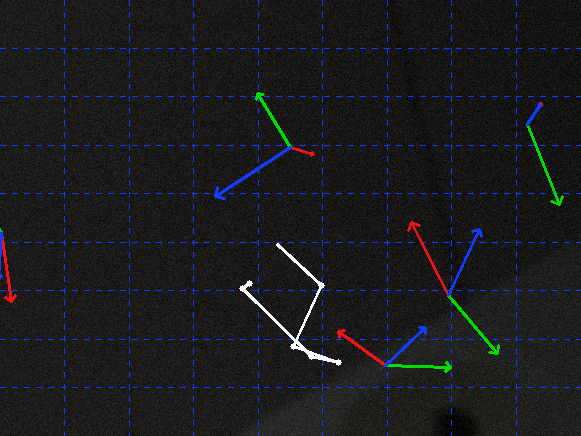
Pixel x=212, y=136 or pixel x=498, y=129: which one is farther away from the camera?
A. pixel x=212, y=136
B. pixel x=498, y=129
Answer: B
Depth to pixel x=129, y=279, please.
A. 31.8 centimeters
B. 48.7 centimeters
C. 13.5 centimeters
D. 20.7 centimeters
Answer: B
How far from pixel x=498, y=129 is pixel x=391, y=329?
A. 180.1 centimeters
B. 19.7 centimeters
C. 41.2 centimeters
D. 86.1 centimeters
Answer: B
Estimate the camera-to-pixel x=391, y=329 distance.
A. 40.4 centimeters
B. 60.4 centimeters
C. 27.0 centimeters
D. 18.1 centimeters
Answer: B
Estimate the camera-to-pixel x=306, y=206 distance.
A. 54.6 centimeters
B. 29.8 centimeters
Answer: A
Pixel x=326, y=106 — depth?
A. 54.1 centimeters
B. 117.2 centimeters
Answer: A
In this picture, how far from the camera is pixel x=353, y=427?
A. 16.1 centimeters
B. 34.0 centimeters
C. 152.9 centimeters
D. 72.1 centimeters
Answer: B
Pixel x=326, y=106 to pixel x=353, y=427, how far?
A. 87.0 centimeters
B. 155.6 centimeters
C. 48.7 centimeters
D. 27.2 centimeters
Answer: D
